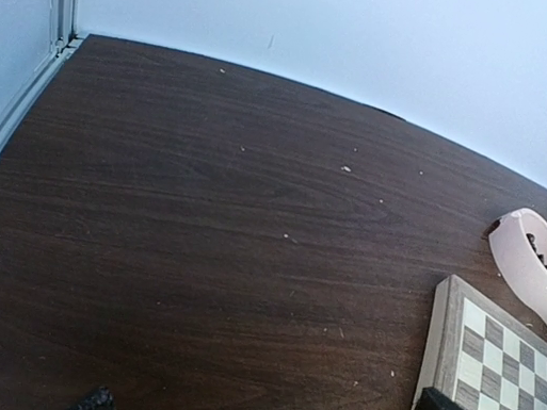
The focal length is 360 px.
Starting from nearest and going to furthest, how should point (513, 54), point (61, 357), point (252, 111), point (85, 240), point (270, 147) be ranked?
point (61, 357), point (85, 240), point (270, 147), point (252, 111), point (513, 54)

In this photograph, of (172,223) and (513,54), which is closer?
(172,223)

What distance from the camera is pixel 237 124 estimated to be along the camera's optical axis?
0.40 meters

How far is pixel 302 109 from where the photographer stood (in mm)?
469

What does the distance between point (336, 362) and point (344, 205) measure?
0.562 feet

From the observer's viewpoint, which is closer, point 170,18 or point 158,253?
point 158,253

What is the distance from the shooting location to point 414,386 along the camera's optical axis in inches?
10.34

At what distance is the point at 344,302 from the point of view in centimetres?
29.4

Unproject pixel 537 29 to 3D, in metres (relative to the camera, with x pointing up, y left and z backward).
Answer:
(0.313, -0.459, -0.460)

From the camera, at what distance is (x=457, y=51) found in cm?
50.7

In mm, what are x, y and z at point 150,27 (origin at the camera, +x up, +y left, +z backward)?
(265, 178, -465)

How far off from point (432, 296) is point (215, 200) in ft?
0.78

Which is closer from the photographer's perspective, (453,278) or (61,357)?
(61,357)

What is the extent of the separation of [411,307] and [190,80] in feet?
1.19

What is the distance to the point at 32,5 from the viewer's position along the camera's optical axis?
13.19 inches

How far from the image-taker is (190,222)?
0.957 ft

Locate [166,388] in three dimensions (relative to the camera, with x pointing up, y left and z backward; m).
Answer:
(-0.117, 0.068, -0.202)

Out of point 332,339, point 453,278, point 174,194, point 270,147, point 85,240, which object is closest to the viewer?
point 85,240

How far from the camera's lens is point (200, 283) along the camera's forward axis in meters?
0.26

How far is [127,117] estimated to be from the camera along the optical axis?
344mm

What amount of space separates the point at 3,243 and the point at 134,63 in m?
0.29

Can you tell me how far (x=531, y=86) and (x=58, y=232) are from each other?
771mm

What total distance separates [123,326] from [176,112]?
243mm
